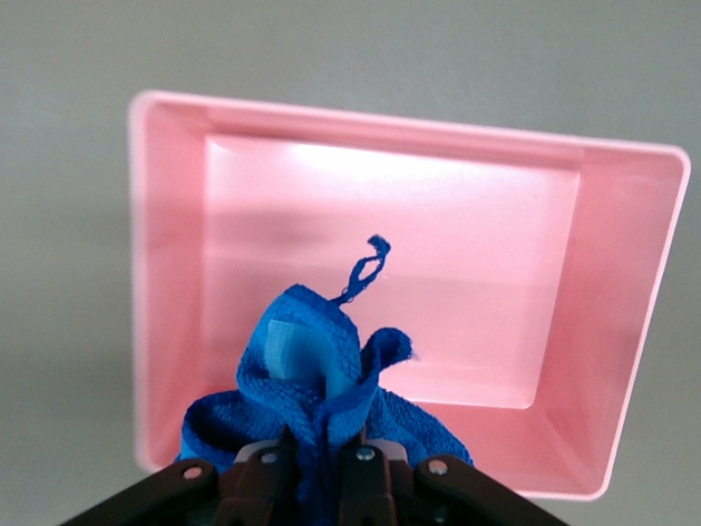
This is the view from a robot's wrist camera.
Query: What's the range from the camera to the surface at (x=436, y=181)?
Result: 0.334 m
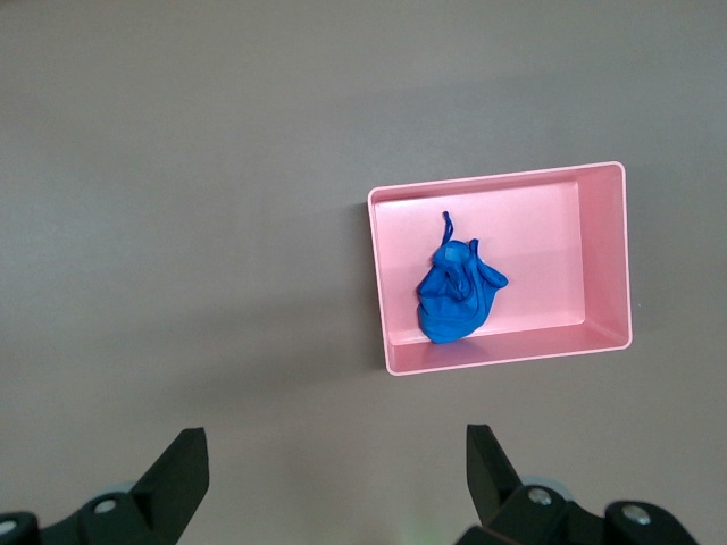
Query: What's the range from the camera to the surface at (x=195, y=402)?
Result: 0.674 m
